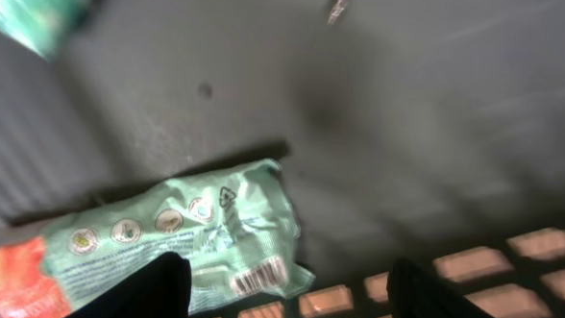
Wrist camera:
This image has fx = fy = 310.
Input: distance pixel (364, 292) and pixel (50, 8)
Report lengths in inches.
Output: 7.2
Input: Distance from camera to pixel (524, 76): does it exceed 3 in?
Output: yes
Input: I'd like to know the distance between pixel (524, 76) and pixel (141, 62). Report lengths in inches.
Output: 6.9
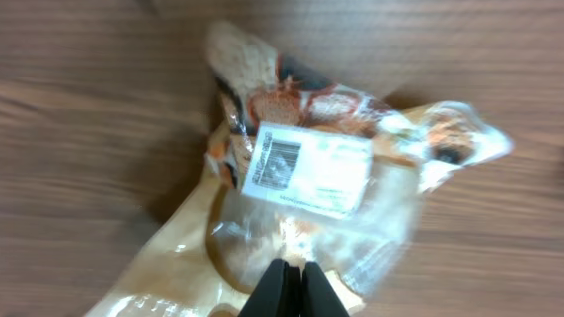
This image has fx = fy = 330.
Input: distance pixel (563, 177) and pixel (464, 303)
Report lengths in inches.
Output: 4.6
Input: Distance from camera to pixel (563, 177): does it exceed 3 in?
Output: yes
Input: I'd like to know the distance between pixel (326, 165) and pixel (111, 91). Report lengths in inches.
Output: 4.6
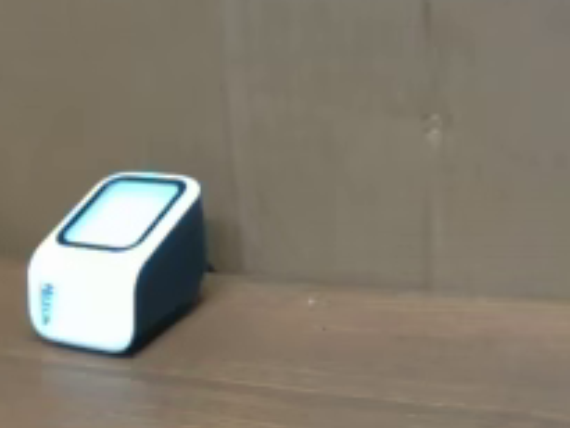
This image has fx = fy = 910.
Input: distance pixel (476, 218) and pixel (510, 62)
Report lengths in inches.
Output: 4.1
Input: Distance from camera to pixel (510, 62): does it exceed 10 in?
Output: yes
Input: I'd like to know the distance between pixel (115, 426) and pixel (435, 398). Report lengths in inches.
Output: 7.2
